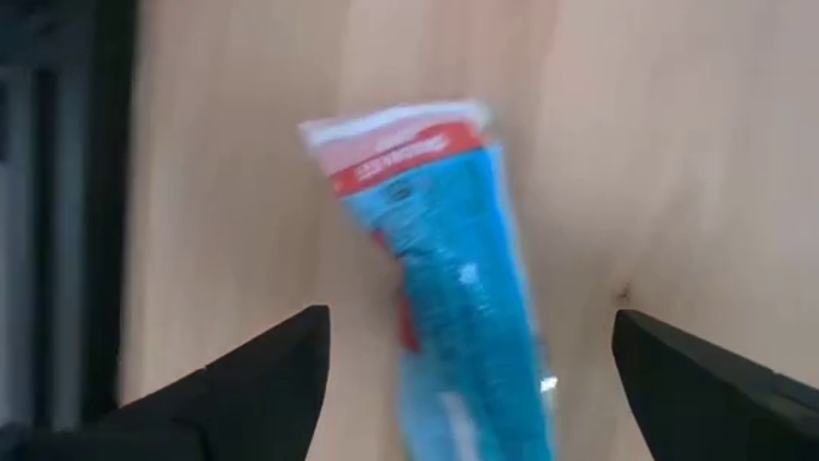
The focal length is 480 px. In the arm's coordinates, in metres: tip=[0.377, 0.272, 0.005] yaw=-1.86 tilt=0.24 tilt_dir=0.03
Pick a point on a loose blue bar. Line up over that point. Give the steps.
Loose blue bar: at (457, 286)
Where the gripper would land: (481, 332)
Gap right in the image ≈ -0.005 m
Gap up in the image ≈ 0.014 m
Image right, in the arm's axes = (cos(yaw), sin(yaw)) = (cos(-1.86), sin(-1.86)) = (-0.285, -0.958)
Image up, in the arm's axes = (-sin(yaw), cos(yaw)) = (0.958, -0.285)
Move = gap right × image right + gap up × image up = -0.005 × (-0.285, -0.958) + 0.014 × (0.958, -0.285) = (0.015, 0.001) m
New position = tip + move = (0.377, 0.272) + (0.015, 0.001) = (0.392, 0.273) m
Length of the move = √(0.015² + 0.001²) = 0.015 m
Lined up before the move (within 0.02 m)? 0.015 < 0.02, so yes
